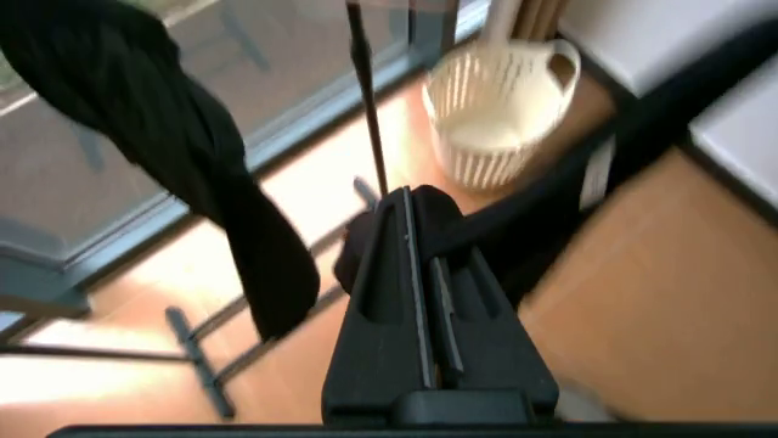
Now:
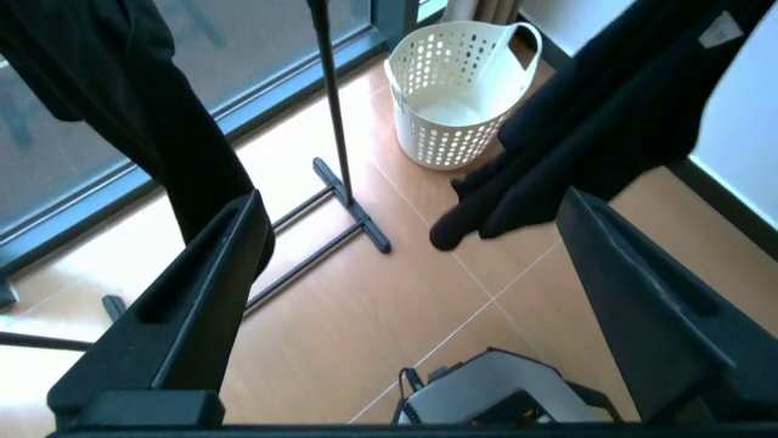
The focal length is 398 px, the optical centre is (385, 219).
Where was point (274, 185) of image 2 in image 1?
[312, 207]
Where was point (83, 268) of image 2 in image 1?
[148, 280]
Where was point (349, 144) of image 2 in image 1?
[388, 163]
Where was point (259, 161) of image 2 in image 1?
[300, 184]
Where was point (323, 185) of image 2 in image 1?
[363, 205]
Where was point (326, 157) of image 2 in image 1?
[365, 175]
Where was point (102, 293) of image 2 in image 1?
[165, 304]
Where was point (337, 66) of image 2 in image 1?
[375, 89]
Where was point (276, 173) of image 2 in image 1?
[319, 192]
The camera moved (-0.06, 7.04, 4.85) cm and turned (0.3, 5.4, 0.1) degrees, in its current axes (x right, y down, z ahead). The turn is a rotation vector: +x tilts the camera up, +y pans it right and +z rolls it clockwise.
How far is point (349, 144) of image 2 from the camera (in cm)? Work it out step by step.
Same point in image 1: (388, 163)
Lens distortion: small
Without the rotation = (388, 163) rotated by (-0.3, -5.4, -0.1) degrees = (350, 165)
Parallax in y = 165 - 144 = 21 px
Pixels from centre = 165 - 219 = -54 px
Depth = (focal length × move down - pixels from centre × move ahead) / parallax = (398 × 7.04 - (-54) × 4.85) / 21 = (2801.92 - (-261.9)) / 21 = 3063.82 / 21 = 145.9 cm
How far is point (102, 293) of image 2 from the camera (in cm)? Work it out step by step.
Same point in image 1: (165, 304)
Lens distortion: small
Without the rotation = (165, 304) rotated by (-0.3, -5.4, -0.1) degrees = (113, 312)
Parallax in y = 312 - 293 = 19 px
Pixels from centre = 312 - 219 = 93 px
Depth = (focal length × move down - pixels from centre × move ahead) / parallax = (398 × 7.04 - 93 × 4.85) / 19 = (2801.92 - 451.05) / 19 = 2350.87 / 19 = 123.7 cm
